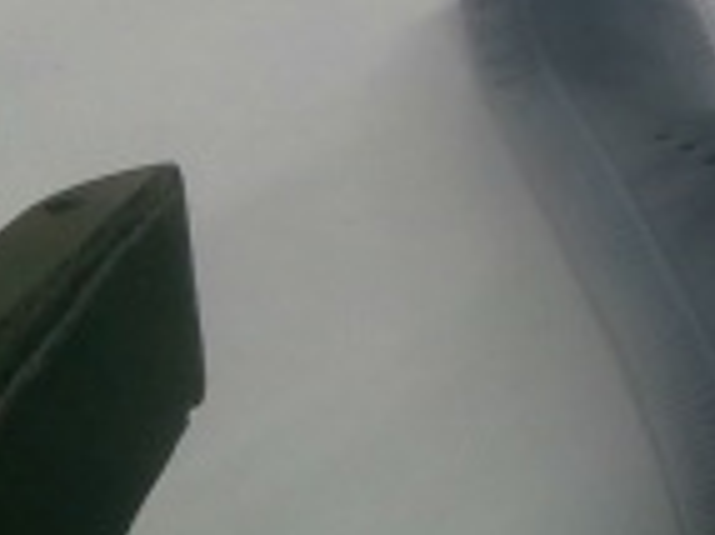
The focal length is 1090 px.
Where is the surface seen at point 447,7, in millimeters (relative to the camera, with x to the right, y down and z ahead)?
(16, -46, 189)

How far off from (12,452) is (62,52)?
11.8cm

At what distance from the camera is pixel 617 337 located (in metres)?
0.172

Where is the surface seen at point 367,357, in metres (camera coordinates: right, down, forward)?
(0.002, 0.013, 0.167)

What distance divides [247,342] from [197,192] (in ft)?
0.082

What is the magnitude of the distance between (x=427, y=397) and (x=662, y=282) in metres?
0.044

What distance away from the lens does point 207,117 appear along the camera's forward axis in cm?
17.8

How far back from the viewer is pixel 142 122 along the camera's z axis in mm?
176

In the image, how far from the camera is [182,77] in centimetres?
17.9

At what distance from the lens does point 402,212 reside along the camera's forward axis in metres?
0.175

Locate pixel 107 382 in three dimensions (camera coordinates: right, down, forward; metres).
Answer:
(-0.018, 0.008, 0.085)

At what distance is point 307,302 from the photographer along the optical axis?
16.9cm

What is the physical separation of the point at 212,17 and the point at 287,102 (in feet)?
0.064

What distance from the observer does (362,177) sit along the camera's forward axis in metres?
0.177

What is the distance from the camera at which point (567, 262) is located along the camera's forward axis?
0.175 meters

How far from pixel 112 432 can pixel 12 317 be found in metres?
0.014

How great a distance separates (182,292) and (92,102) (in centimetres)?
8.7

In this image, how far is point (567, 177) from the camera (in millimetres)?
180
